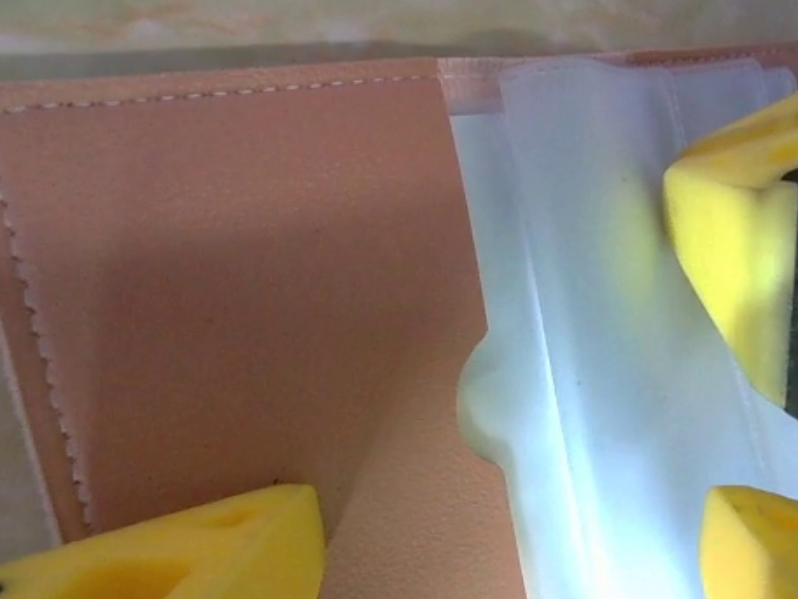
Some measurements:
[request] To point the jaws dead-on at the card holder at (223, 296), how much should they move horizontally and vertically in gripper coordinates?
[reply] 3.7 cm left, 2.5 cm up.
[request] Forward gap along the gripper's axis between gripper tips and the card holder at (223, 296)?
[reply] 0.6 cm.
